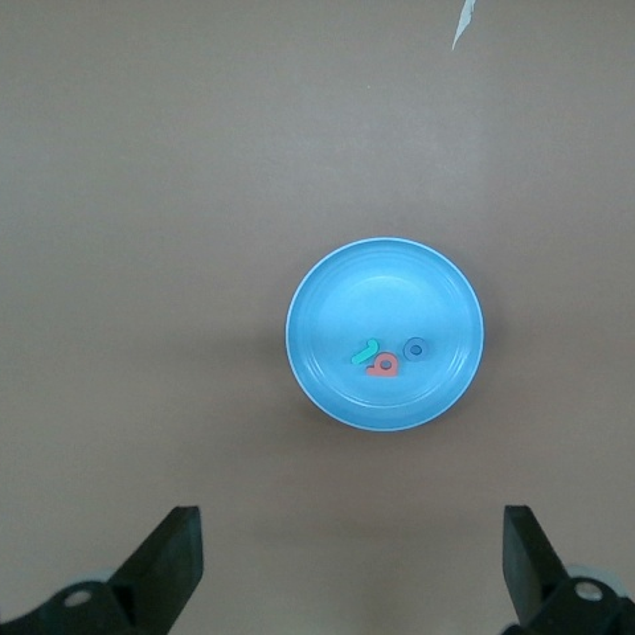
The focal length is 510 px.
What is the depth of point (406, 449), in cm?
55.7
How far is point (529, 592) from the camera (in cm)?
12.2
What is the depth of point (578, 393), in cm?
55.4
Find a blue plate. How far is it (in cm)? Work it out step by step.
Location: (384, 324)
Edges: (286, 334), (483, 334)
Apparent size = 483 - 286 = 197 px
Physical size ≈ 19.7 cm
Distance from the camera = focal length * physical size / apparent size = 510 * 19.7 / 197 = 51.0 cm
